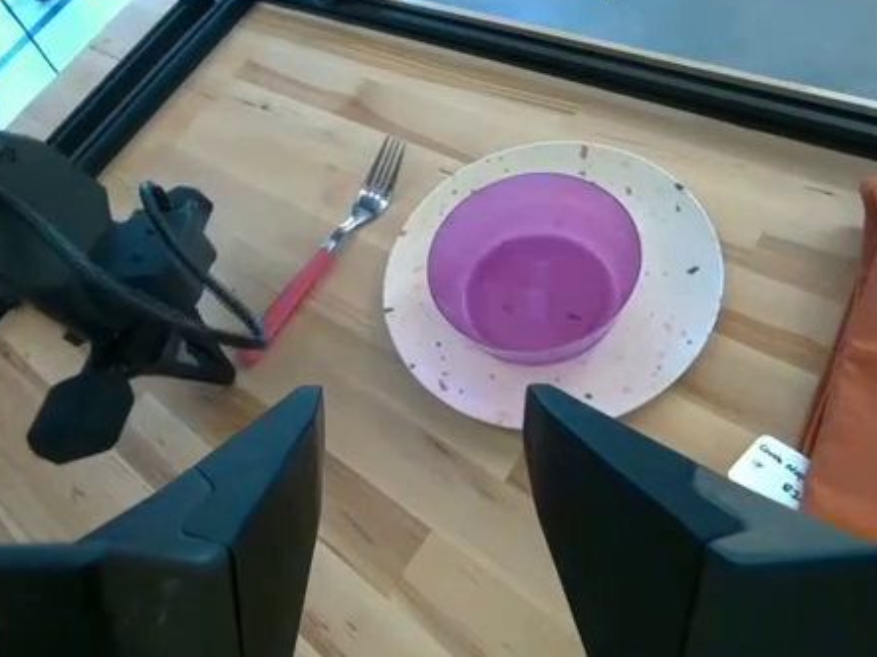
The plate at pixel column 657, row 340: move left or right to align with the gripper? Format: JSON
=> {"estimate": "left"}
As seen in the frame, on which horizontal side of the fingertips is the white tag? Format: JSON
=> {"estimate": "right"}
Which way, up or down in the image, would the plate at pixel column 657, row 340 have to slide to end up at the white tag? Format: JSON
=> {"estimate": "down"}
